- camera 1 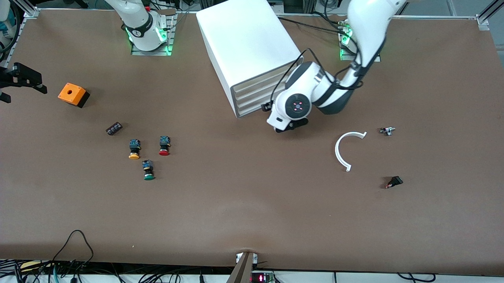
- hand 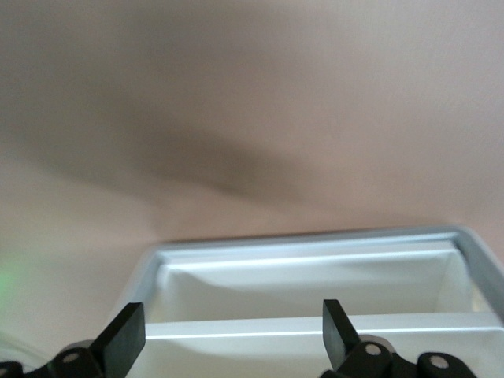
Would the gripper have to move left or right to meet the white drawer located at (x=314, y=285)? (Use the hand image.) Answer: right
